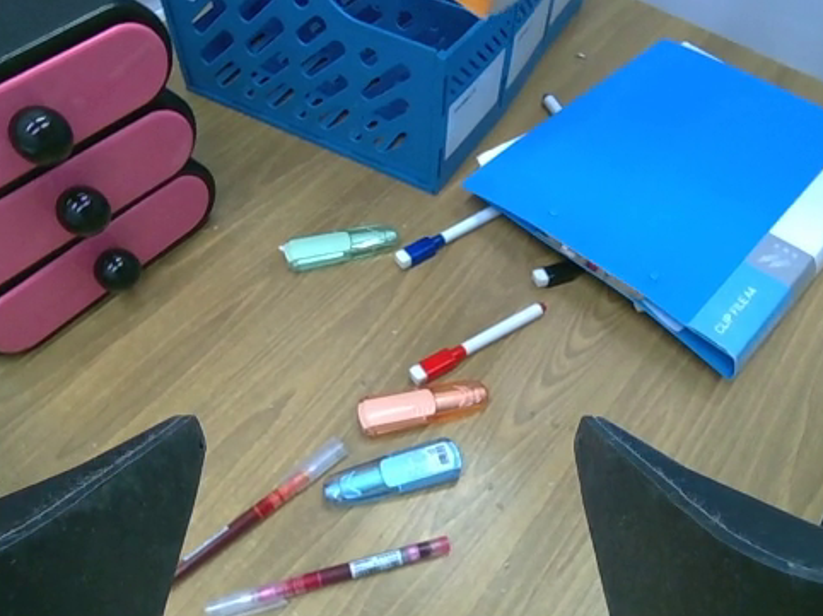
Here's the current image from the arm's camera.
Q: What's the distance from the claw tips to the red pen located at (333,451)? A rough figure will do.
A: Estimated at 28 cm.
